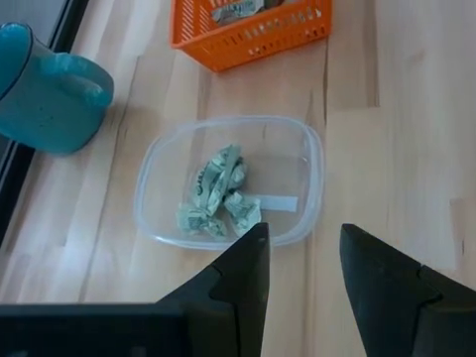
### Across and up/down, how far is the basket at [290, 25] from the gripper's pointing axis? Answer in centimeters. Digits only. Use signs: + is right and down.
[0.1, -8.8]

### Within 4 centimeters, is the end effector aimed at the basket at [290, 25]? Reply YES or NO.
NO

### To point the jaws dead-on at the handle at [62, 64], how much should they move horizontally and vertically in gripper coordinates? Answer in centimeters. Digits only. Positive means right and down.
[-21.1, -5.7]

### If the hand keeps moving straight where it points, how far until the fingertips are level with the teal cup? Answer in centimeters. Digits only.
20.8

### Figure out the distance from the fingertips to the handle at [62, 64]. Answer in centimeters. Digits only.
31.1

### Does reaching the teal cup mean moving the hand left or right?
left

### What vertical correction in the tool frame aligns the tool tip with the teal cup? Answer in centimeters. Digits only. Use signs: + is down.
-3.2

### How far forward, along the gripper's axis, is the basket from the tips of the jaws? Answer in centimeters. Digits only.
21.3

